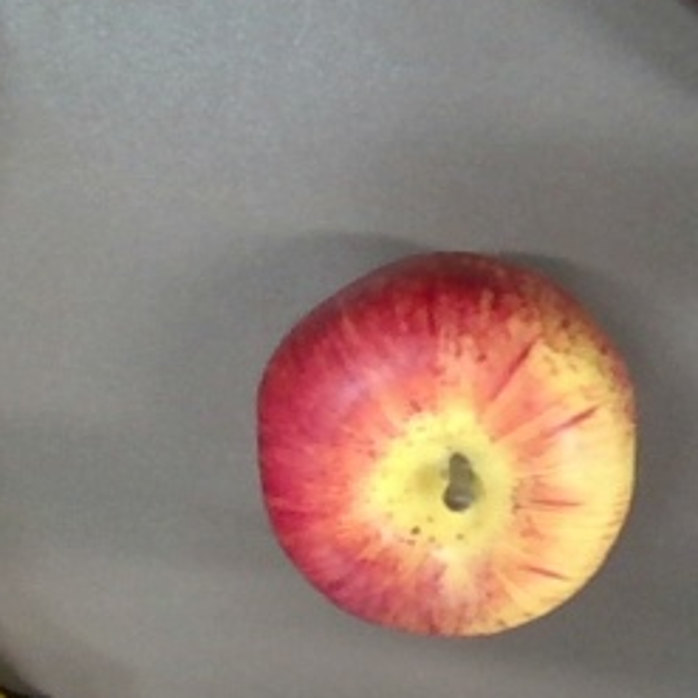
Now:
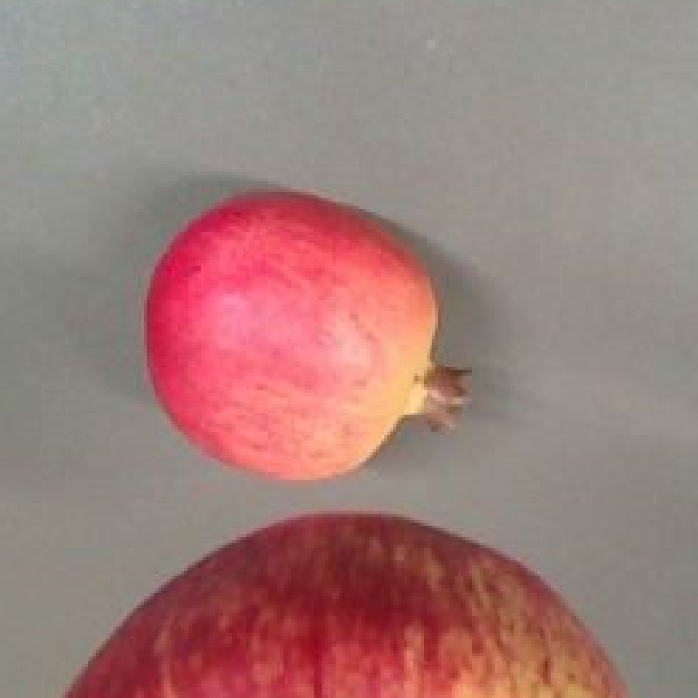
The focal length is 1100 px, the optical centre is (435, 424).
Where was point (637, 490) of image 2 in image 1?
out of view
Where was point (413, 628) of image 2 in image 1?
moved
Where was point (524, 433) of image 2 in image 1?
out of view
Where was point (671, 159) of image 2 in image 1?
out of view
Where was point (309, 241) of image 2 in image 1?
out of view
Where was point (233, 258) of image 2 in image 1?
out of view
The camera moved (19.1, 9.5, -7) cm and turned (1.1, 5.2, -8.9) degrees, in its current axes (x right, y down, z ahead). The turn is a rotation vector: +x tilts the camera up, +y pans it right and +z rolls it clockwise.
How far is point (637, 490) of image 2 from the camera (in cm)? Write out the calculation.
In image 1: out of view, so can't triangulate
Depth ≈ 34.8 cm
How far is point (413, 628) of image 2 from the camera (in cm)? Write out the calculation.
In image 1: it moved, so can't triangulate
Depth ≈ 11.5 cm
